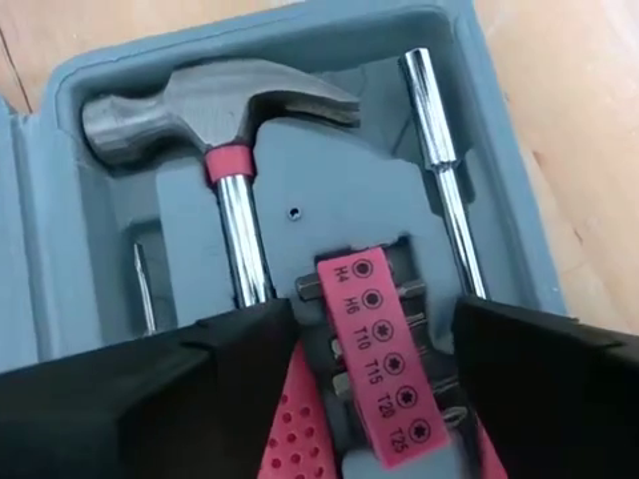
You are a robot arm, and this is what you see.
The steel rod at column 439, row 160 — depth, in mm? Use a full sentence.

Seen from the camera, the steel rod at column 439, row 160 lies at a depth of 111 mm.

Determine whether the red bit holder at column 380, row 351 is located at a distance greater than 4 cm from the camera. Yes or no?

yes

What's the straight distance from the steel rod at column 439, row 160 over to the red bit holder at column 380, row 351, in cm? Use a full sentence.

The vector from the steel rod at column 439, row 160 to the red bit holder at column 380, row 351 has a length of 5.1 cm.

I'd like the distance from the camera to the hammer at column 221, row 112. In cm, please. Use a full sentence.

The hammer at column 221, row 112 appears at a camera distance of 11.2 cm.

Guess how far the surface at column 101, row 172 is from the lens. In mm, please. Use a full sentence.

From the lens, the surface at column 101, row 172 is about 122 mm away.

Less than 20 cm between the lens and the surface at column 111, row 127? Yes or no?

yes

